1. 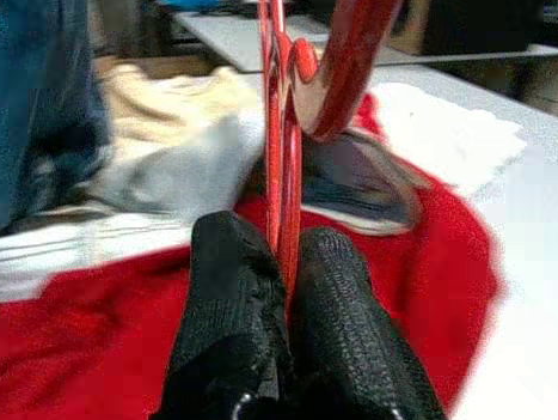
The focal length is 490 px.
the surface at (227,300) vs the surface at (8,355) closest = the surface at (227,300)
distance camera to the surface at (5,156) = 25cm
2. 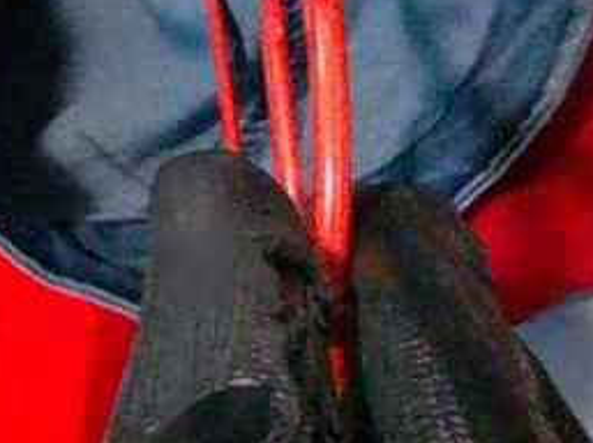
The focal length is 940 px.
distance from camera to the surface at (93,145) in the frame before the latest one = 32cm
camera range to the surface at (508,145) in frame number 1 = 52cm
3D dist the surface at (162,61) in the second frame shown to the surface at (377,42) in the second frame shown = 7cm
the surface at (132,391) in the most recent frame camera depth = 7cm
